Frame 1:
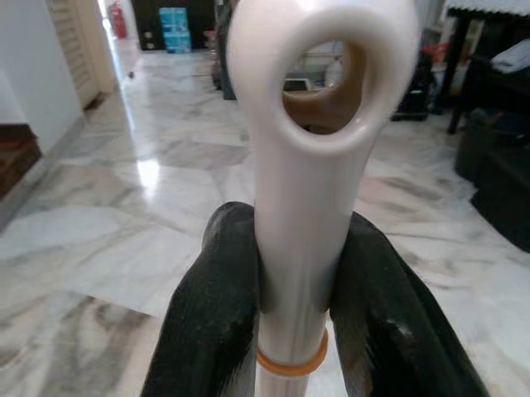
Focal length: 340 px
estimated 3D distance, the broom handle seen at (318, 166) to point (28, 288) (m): 1.254
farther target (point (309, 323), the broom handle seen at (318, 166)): point (309, 323)
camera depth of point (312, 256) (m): 0.072
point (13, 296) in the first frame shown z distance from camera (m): 1.002
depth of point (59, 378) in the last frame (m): 0.816
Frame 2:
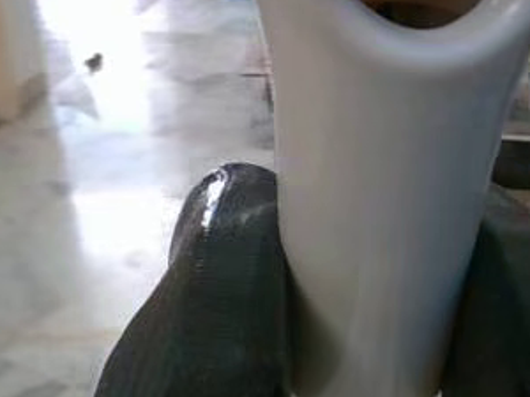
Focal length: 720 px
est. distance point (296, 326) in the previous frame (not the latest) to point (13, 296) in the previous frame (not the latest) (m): 1.227
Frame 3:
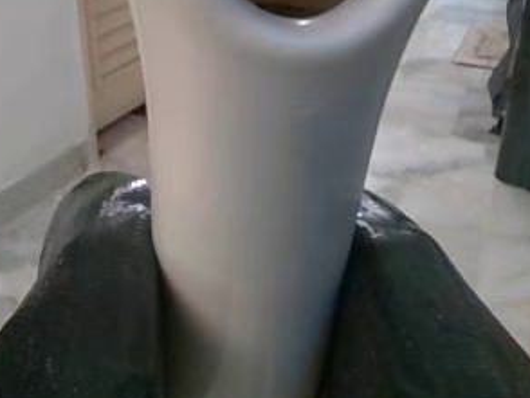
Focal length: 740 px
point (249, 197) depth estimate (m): 0.065
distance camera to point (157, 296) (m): 0.073
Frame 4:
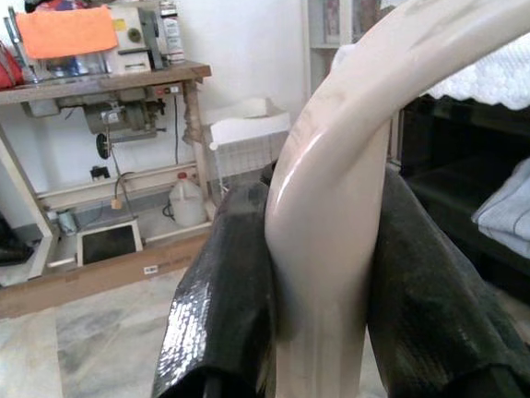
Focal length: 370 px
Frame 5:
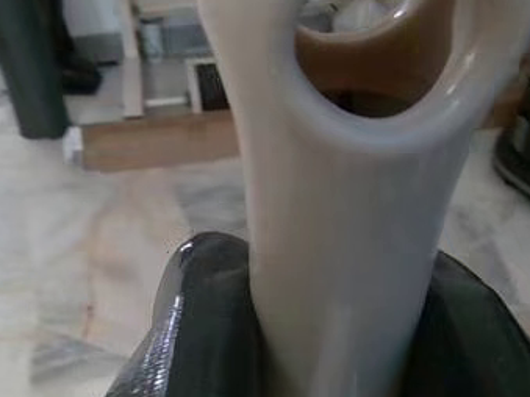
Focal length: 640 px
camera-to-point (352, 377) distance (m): 0.074
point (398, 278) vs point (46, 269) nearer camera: point (398, 278)
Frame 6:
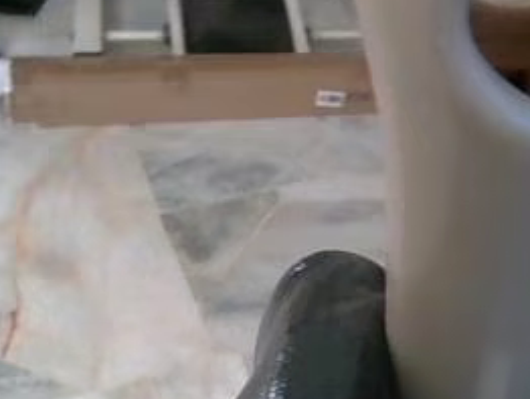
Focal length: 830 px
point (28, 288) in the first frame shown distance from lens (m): 1.028
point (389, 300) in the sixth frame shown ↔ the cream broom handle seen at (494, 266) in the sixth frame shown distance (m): 0.011
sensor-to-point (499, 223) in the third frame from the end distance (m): 0.649
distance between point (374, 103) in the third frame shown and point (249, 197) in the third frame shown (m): 0.014
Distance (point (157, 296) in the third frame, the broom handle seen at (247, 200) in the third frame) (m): 0.016
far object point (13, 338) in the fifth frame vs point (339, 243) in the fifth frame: point (13, 338) in the fifth frame
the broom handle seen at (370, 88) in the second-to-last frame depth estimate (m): 0.068
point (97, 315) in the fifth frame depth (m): 1.064
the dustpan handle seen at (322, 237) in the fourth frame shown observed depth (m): 0.062
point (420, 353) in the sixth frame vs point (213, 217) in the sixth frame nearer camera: point (420, 353) in the sixth frame
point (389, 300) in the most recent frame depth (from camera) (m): 0.075
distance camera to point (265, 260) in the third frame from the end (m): 0.064
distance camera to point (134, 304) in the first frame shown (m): 0.977
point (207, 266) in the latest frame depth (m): 1.160
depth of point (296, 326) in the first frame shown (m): 0.086
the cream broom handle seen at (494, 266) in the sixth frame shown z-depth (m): 0.069
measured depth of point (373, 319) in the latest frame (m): 0.074
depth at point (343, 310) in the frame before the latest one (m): 0.067
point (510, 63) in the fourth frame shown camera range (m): 0.674
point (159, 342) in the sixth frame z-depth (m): 1.055
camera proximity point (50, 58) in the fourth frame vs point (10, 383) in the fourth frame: point (10, 383) in the fourth frame
